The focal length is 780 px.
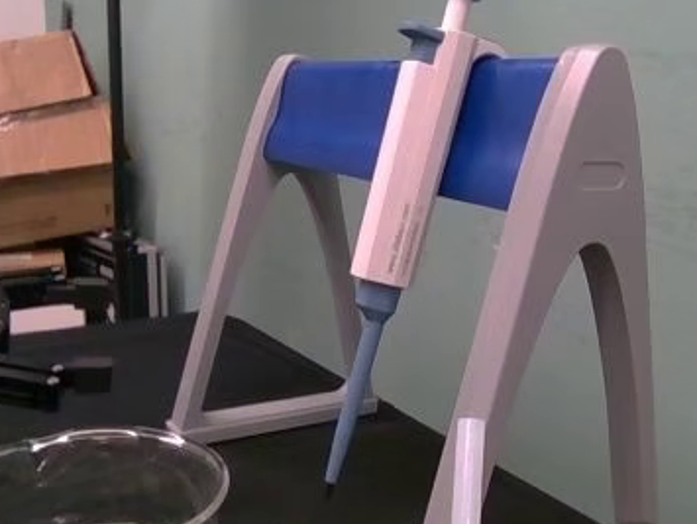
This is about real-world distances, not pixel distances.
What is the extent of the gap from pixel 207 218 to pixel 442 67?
131.6cm

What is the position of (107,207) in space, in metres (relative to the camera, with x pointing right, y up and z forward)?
(-0.569, 0.129, 1.895)

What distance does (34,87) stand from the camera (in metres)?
1.781

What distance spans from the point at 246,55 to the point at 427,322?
65.6 cm

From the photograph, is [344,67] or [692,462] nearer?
[344,67]

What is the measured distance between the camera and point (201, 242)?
5.414ft

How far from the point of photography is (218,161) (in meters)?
1.545

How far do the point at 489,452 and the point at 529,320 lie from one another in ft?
0.181

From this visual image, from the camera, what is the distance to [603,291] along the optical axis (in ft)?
1.108

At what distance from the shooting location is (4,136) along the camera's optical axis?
174.3 cm

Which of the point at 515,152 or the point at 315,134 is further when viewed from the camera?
the point at 315,134

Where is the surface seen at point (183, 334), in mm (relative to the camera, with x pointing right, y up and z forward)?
(-164, -74, 795)

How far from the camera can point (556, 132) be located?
0.297 meters

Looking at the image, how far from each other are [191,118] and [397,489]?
4.174 ft

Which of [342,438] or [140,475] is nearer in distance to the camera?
[140,475]

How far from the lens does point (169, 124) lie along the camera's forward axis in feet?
5.688

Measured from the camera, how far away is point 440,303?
0.987 metres
